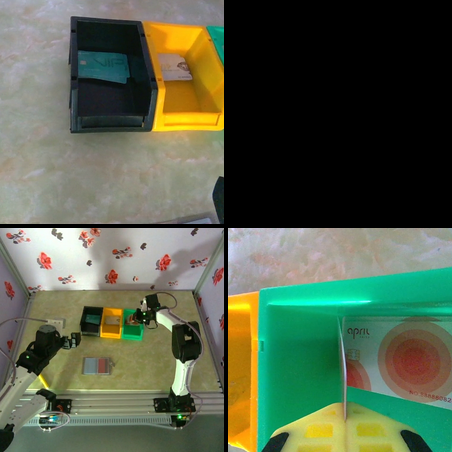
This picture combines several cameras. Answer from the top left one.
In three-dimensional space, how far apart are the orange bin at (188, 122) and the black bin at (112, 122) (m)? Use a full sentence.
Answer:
A straight line from the orange bin at (188, 122) to the black bin at (112, 122) would be 0.118 metres long.
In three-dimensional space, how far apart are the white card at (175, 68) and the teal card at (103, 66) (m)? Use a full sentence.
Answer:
A straight line from the white card at (175, 68) to the teal card at (103, 66) would be 0.137 metres long.
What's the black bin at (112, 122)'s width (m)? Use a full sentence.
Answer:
The span of the black bin at (112, 122) from edge to edge is 0.118 metres.
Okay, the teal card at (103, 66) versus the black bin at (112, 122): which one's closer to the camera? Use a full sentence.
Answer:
Between the teal card at (103, 66) and the black bin at (112, 122), the one closer to the camera is the black bin.
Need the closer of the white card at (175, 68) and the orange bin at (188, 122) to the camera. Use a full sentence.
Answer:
The nearer to the camera, of the white card at (175, 68) and the orange bin at (188, 122), is the orange bin.
